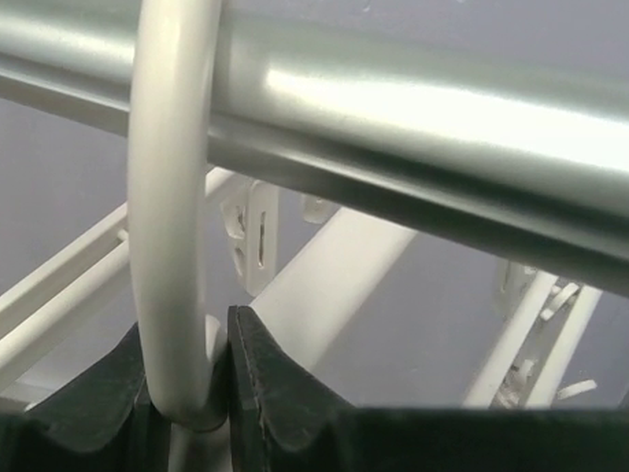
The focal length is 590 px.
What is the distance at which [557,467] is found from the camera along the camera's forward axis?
0.035m

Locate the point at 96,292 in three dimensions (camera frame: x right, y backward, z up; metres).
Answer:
(-0.064, -0.167, -0.017)

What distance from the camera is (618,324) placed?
0.561 meters

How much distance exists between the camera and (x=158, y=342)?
3.29 inches

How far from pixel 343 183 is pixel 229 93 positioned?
17mm

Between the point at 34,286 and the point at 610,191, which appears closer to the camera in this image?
the point at 610,191

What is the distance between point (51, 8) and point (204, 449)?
8.4 centimetres

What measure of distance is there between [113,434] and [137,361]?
3.3 cm

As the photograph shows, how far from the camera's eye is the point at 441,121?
62mm

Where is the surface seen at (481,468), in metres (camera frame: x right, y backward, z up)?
(0.009, -0.034, -0.013)

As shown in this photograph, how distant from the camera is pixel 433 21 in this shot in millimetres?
413

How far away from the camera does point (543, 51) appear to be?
0.421 metres

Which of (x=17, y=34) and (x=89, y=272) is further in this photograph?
(x=89, y=272)

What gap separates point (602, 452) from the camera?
3.6 cm

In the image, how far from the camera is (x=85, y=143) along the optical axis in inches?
18.98

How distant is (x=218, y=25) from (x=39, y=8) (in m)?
0.030

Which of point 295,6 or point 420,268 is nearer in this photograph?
point 295,6
